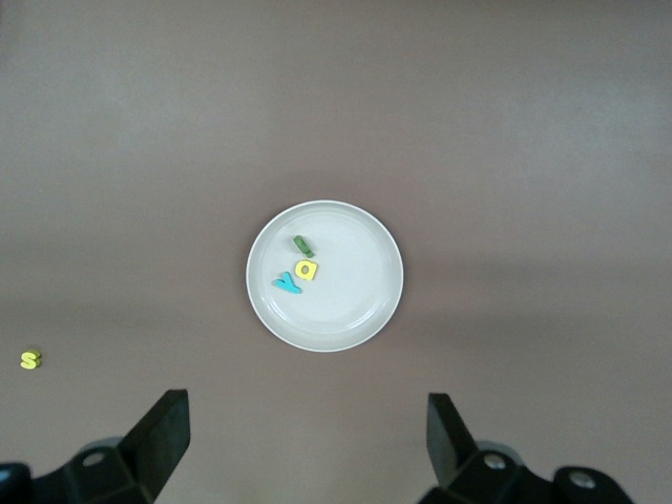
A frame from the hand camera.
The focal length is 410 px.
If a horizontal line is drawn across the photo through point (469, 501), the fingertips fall above it.
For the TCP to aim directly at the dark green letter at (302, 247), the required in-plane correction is 3.1 centimetres left and 2.7 centimetres up.
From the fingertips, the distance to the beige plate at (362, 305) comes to 38.0 centimetres.
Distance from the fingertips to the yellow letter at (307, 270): 36.9 centimetres.
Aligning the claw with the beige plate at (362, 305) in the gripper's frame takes 4.6 centimetres right and 5.2 centimetres down.
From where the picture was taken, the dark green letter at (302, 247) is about 51.6 centimetres away.
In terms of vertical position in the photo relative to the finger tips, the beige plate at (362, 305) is further up.
